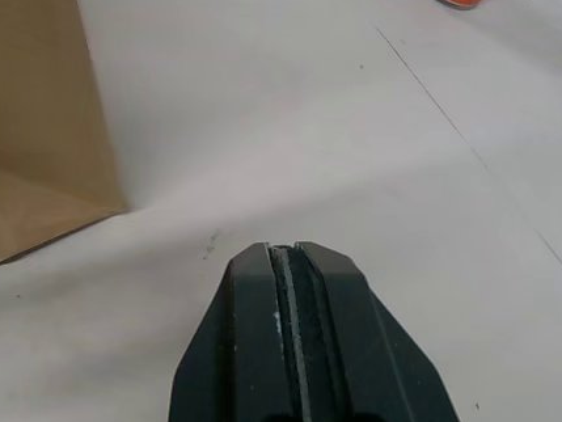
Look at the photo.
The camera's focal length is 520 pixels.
Input: Range to the spot at pixel (301, 177)?
Output: 244 mm
Input: Range to the spot at pixel (21, 306)?
Output: 166 mm
Input: Range to the spot at pixel (0, 241)?
Output: 167 mm
Input: Range to the spot at pixel (383, 32)?
Output: 332 mm
Input: Range to the spot at pixel (45, 346)?
Output: 165 mm
Input: Range to the spot at pixel (33, 337)?
Output: 164 mm
